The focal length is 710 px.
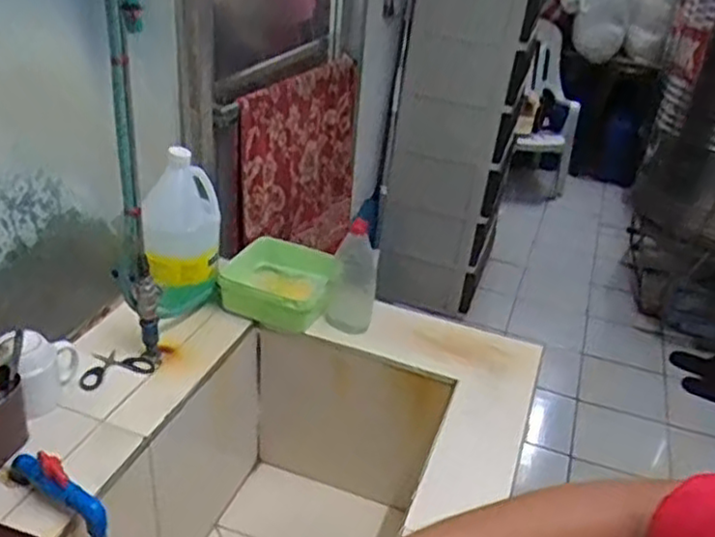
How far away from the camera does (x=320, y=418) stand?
4.717 feet

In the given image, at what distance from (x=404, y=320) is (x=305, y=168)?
0.781 m

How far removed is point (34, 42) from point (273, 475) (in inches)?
38.04

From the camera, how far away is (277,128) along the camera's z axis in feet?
5.756

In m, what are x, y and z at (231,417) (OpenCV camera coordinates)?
(-0.260, 0.308, 1.467)

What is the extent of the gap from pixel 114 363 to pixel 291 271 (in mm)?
413

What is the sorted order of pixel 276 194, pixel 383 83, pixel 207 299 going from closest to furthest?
pixel 207 299
pixel 276 194
pixel 383 83

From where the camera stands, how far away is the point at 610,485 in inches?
16.60

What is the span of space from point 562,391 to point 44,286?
6.791 ft

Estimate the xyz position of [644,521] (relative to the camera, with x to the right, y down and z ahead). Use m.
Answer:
(0.158, 0.139, 0.390)

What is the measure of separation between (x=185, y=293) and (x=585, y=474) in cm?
158.6

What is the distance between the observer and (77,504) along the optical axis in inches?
35.46

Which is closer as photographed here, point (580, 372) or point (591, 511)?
point (591, 511)

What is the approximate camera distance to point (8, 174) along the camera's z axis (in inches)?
40.69

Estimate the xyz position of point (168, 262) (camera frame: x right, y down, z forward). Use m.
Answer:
(-0.351, -0.012, 1.322)

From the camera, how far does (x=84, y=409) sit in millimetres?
1096

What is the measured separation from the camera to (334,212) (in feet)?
7.365

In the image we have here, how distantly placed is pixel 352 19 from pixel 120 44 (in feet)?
4.641

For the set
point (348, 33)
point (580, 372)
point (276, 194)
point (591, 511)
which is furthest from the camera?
point (580, 372)

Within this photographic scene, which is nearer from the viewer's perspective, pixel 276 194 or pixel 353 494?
pixel 353 494

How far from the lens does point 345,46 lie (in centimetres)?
225.3

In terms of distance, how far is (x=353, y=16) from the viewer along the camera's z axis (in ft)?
7.350
